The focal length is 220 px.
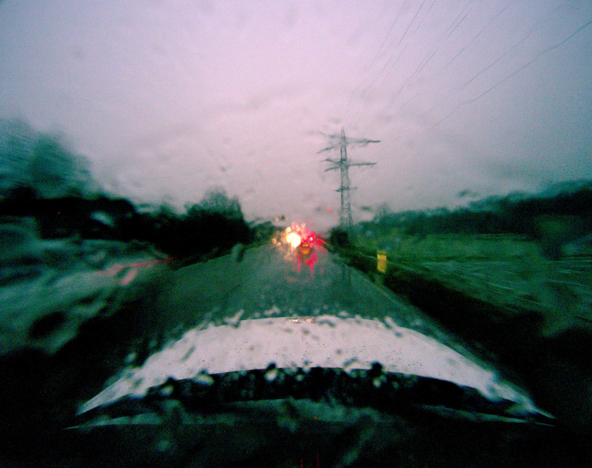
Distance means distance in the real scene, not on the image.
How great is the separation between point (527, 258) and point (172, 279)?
126ft

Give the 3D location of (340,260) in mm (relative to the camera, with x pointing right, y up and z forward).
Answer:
(2415, -1638, 13134)

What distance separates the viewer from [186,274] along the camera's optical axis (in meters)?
5.48

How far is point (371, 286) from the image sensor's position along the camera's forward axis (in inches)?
258

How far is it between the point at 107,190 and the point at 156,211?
317 cm

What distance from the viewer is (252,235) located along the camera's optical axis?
152 ft

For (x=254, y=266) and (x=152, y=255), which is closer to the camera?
(x=152, y=255)

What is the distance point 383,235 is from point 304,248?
11731mm

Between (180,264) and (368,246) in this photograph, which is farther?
(368,246)

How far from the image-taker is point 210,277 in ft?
25.4

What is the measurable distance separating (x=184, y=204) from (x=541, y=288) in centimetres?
3410

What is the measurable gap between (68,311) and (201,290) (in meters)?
3.57

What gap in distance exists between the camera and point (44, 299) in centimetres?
245

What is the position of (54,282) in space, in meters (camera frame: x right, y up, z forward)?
(-2.96, -0.59, 2.66)

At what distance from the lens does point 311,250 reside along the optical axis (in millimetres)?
19692

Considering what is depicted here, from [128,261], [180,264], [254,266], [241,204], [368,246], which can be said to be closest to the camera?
[128,261]

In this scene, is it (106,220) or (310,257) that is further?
(310,257)

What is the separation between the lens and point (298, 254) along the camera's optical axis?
19.8 metres

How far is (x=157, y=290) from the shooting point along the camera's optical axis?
434cm

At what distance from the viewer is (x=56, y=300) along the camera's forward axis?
8.43 feet

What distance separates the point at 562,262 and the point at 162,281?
35662 mm

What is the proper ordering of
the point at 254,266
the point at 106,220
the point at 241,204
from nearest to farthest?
the point at 254,266, the point at 106,220, the point at 241,204

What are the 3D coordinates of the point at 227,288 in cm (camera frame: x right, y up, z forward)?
(-211, -160, 645)
